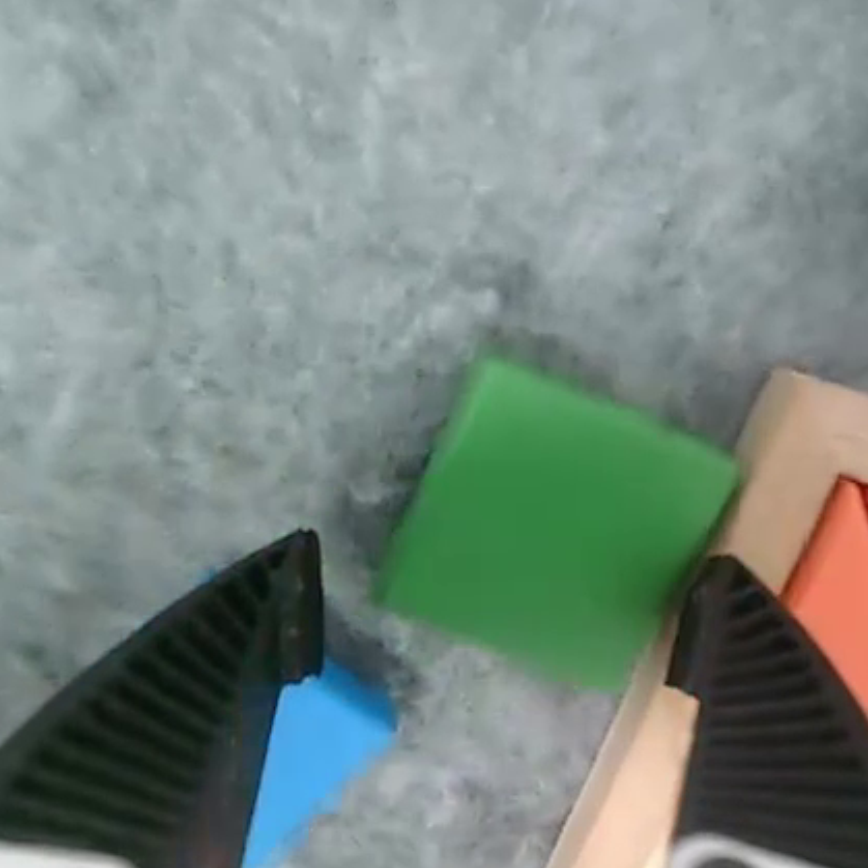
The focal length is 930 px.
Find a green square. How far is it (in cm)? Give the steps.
Pixel: (556, 525)
Opposite edges: (427, 470), (678, 584)
Apparent size = sqrt((678 - 427)^2 + (584 - 470)^2) = 276 px
Real size: about 3.6 cm
Depth = focal length * real size / apparent size = 930 * 3.6 / 276 = 12.1 cm
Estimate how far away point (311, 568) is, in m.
0.116
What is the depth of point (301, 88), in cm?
11.4
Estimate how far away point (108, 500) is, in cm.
13.0
